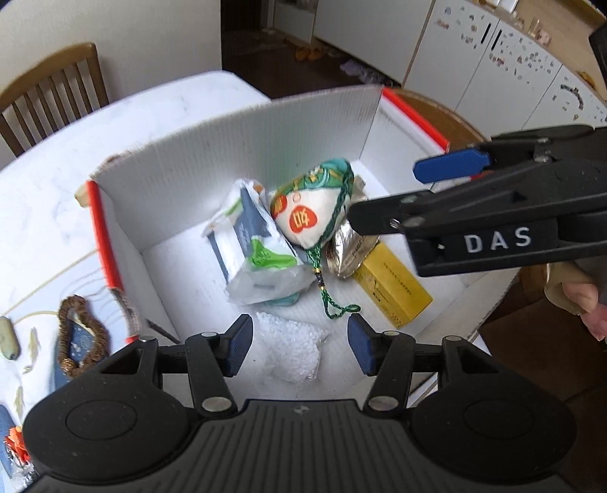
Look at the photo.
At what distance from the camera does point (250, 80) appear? 69.0 inches or so.
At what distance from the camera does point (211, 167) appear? 8.7 inches or so.
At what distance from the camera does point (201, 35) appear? 34.1 inches or so.
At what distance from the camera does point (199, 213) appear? 10.1 inches or so.
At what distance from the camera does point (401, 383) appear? 2.6 inches or so.
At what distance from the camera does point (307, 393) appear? 8.1 inches or so.
